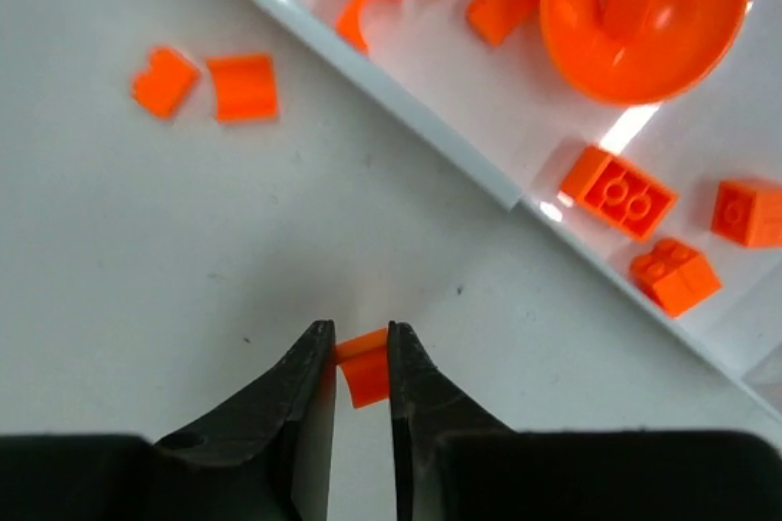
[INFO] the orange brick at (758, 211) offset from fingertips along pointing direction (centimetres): 2.3
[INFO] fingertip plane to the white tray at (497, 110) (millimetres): 46
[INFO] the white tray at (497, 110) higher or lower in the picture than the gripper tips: higher
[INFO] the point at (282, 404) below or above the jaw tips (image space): below
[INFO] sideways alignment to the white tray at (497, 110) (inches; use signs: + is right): 1.4
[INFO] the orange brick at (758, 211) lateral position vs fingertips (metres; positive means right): 0.105
